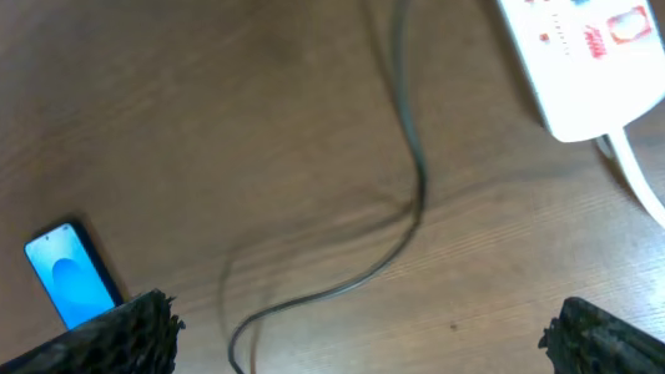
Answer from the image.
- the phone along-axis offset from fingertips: 22 centimetres
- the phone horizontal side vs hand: left
